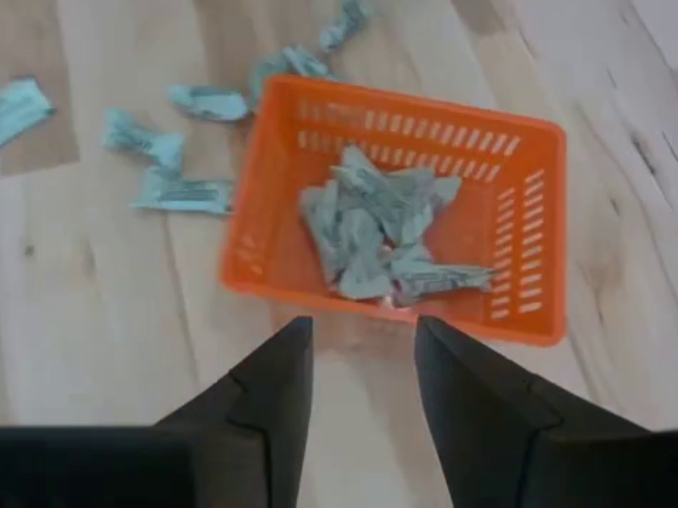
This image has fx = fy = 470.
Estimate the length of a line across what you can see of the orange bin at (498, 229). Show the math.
Actual size ≈ 15.1 cm
Opposite edges: (241, 181), (564, 236)
Size in pixels = √((564 - 241)² + (236 - 181)²) = 328 px
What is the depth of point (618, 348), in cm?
25.8
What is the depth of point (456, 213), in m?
0.28
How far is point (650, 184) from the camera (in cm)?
29.1
